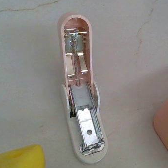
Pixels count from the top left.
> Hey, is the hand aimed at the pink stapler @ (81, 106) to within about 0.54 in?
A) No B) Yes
A
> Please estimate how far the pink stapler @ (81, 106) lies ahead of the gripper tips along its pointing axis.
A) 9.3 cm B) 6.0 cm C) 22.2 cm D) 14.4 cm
B
